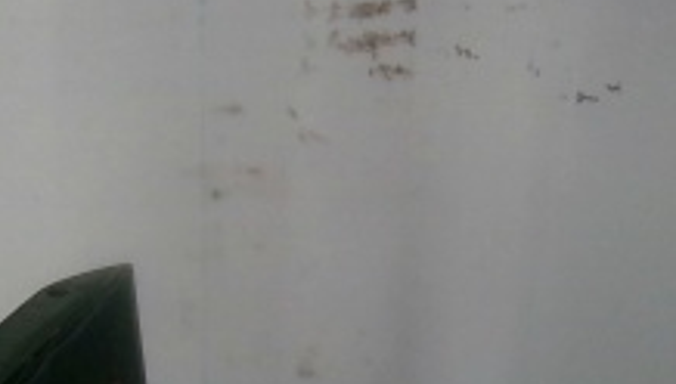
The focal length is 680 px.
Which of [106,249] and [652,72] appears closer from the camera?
[652,72]

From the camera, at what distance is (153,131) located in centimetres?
25.5

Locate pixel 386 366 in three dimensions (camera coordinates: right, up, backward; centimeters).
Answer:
(1.8, -6.7, -25.2)

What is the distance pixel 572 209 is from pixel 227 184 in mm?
125

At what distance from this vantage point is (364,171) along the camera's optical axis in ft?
0.808

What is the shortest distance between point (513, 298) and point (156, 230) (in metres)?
0.137

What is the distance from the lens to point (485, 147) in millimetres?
240

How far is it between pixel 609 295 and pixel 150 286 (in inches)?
6.80

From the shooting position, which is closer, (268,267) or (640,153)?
(640,153)

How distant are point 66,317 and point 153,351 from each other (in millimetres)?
196

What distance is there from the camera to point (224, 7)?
248 mm

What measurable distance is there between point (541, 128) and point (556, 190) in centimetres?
2.3

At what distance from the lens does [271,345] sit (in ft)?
0.843

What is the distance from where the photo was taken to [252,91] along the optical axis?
24.9 cm

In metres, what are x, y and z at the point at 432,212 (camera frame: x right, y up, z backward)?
(0.034, -0.008, -0.244)

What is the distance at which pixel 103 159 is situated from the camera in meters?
0.259

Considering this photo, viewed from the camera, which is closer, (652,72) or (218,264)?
(652,72)

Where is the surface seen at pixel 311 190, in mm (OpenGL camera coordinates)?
(-10, 0, -250)

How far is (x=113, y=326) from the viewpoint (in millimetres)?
86

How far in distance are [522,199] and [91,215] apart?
16.2cm

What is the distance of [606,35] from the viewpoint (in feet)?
0.762
